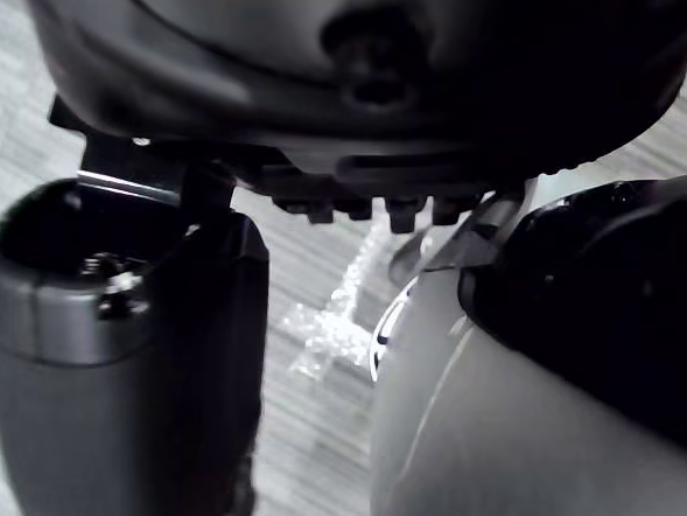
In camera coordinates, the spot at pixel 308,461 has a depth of 622 millimetres.
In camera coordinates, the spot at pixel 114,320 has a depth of 47 millimetres.
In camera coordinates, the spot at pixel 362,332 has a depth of 583 millimetres.
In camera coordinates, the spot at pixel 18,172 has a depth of 625 millimetres.
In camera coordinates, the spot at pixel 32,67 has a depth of 595 millimetres.
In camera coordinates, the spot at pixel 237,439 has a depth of 66 millimetres.
